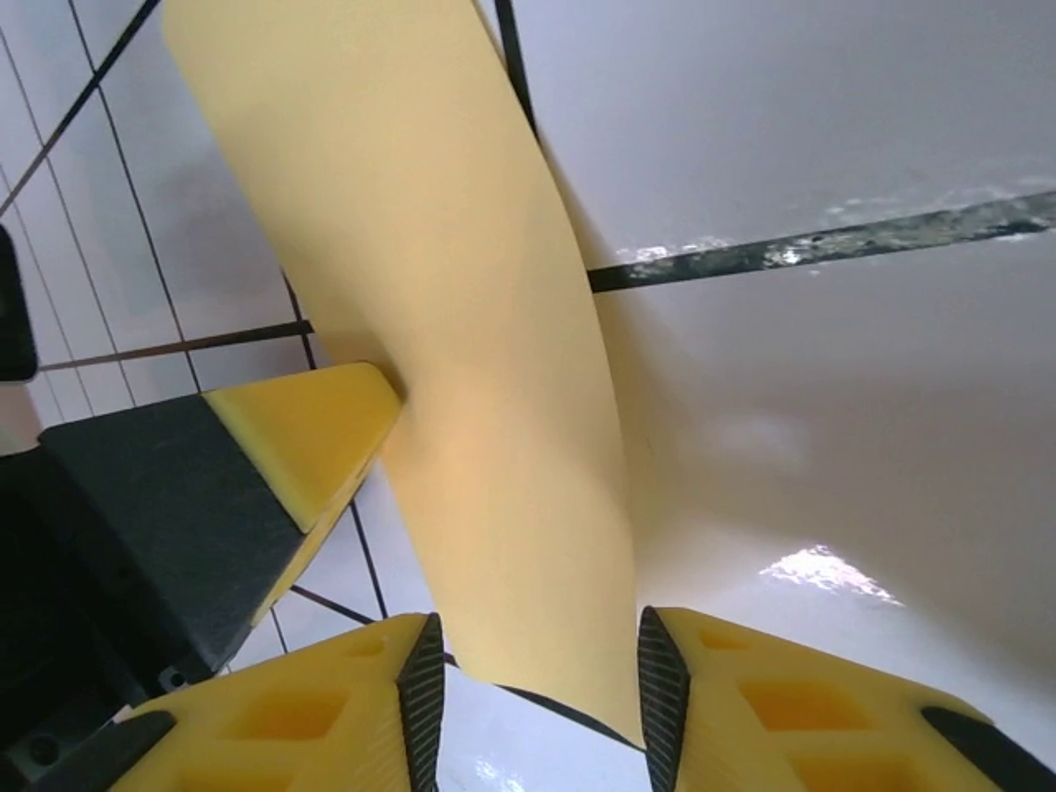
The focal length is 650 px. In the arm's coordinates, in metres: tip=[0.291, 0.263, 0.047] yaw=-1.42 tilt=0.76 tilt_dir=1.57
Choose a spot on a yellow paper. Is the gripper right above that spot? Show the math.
Yellow paper: pixel (368, 124)
Where the gripper would land: (677, 540)
Offset right in the picture ≈ -0.077 m
Offset up in the picture ≈ 0.073 m
Picture right, in the arm's axes = (cos(yaw), sin(yaw)) = (cos(-1.42), sin(-1.42)) = (0.150, -0.989)
Picture up, in the arm's axes = (-sin(yaw), cos(yaw)) = (0.989, 0.150)
Move = offset right × picture right + offset up × picture up = -0.077 × (0.150, -0.989) + 0.073 × (0.989, 0.150) = (0.061, 0.087) m
Target = tip + move = (0.291, 0.263) + (0.061, 0.087) = (0.352, 0.350) m
Length of the move = √(0.061² + 0.087²) = 0.106 m
Lined up (within 0.02 m)? 0.106 ≥ 0.02, so no
